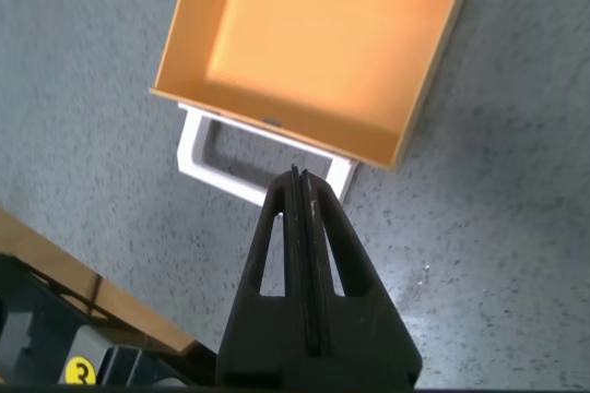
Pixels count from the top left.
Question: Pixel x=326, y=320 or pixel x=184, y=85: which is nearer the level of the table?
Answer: Pixel x=184, y=85 is lower.

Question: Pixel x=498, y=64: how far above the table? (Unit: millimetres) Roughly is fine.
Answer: Its height is 0mm.

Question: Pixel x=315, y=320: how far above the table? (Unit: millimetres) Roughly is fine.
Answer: Its height is 214mm.

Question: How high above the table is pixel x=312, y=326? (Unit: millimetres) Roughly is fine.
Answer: Its height is 215mm.

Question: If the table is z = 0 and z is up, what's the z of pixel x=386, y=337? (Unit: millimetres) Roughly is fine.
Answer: Its height is 212mm.

